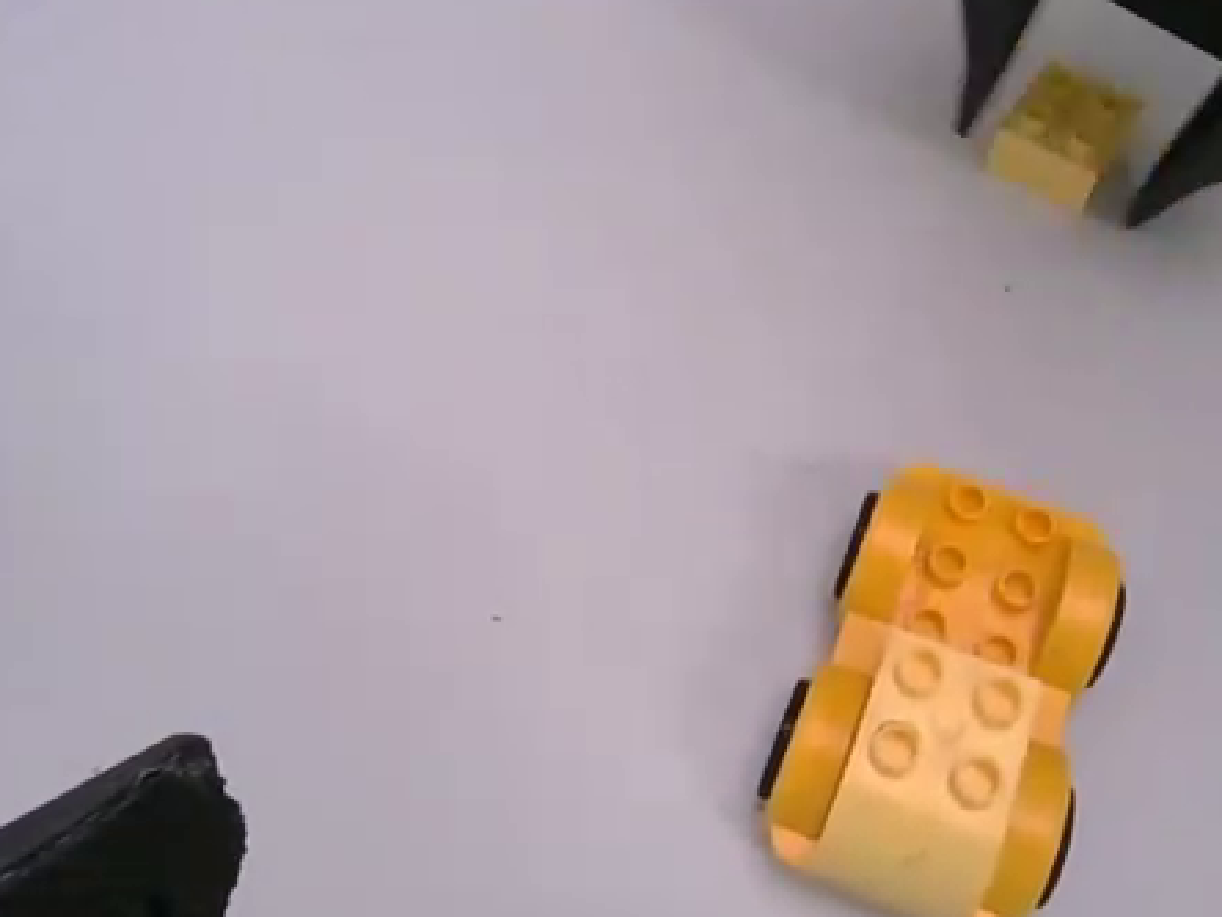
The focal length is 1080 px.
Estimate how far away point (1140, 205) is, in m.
0.307
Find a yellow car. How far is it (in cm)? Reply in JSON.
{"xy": [917, 786], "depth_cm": 19.9}
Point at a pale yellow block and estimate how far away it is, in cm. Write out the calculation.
Location: (912, 841)
Endpoints: (886, 904), (970, 656)
Apparent size = √((970 − 886)² + (904 − 656)²) = 262 px
Real size ≈ 4.9 cm
Depth = focal length × real size / apparent size = 1080 × 4.9 / 262 = 20.2 cm
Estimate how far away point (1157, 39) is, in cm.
35.3
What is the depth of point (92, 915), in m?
0.075
